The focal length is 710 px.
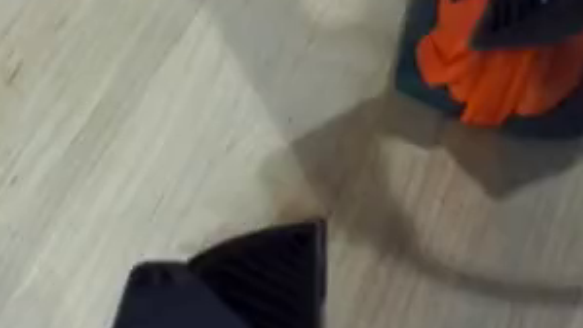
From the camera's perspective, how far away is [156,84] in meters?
0.294

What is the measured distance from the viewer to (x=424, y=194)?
0.857 ft

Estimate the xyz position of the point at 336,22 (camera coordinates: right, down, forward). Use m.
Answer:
(0.019, -0.060, 0.301)

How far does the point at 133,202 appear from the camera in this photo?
10.63 inches

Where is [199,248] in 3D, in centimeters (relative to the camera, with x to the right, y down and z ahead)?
(-3.3, 3.1, 25.9)

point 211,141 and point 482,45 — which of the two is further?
point 211,141

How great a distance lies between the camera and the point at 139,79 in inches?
11.65

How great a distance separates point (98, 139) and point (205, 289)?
148 millimetres

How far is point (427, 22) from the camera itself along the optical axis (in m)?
0.264

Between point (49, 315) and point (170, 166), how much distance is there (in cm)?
6.8

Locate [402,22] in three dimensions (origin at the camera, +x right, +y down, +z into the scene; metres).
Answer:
(0.047, -0.060, 0.298)

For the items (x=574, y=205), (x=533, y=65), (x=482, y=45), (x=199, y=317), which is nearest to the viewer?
(x=199, y=317)

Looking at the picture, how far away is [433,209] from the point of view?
0.258 meters

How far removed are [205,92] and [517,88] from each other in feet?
0.403

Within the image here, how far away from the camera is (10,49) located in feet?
1.012

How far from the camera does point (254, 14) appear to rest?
307mm

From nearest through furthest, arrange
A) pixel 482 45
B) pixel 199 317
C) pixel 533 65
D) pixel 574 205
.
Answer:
pixel 199 317 < pixel 482 45 < pixel 533 65 < pixel 574 205

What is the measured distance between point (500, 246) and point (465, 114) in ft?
0.161

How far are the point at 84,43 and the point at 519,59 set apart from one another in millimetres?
180

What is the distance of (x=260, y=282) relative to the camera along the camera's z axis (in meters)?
0.166

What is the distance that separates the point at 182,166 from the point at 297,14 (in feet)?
0.276

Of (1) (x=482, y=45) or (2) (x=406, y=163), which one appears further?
(2) (x=406, y=163)

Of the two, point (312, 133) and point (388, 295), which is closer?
point (388, 295)
